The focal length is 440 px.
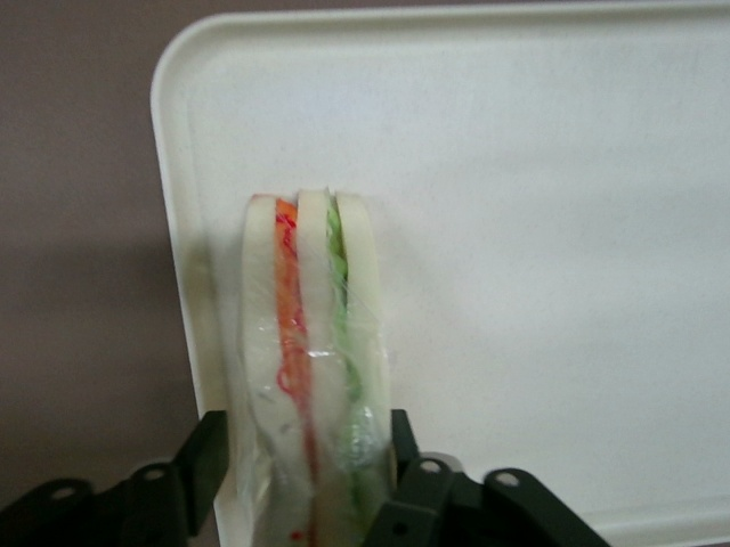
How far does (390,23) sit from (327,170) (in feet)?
0.216

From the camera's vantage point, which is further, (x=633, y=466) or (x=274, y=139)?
(x=633, y=466)

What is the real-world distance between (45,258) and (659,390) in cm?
30.1

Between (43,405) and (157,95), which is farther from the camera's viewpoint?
(43,405)

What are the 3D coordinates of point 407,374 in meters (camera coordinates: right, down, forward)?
(0.019, 0.046, 0.213)

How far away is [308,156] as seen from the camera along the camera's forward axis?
19.0cm

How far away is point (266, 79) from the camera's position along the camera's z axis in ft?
0.598

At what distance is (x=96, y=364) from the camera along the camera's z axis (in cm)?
20.1

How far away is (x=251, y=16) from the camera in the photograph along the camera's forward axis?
17.7 centimetres

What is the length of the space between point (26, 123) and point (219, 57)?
83 millimetres

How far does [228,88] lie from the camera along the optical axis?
0.182 m

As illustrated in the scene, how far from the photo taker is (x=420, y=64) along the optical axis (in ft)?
0.613

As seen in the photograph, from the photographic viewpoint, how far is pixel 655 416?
0.231m

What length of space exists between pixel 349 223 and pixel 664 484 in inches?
9.02

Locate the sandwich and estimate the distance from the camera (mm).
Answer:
(308, 342), 138 mm

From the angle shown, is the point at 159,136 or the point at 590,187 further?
the point at 590,187

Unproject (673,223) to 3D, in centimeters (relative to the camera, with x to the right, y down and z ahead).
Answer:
(14.7, -2.7, 21.1)

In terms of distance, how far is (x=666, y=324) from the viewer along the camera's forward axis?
22.1 cm
